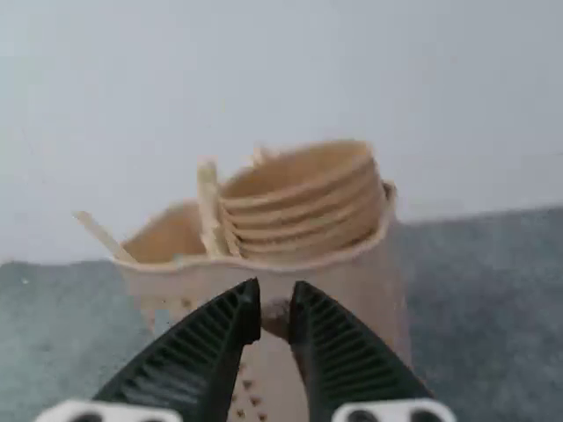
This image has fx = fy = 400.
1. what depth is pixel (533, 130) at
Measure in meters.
Its depth is about 0.398 m.
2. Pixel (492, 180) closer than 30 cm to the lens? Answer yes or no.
No.
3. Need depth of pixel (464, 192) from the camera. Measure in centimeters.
44.4 cm or so.
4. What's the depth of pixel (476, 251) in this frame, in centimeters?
Around 33.0 cm.
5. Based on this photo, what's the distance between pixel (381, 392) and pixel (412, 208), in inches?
Estimated: 13.9 in.
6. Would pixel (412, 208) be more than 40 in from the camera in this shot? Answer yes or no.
No.
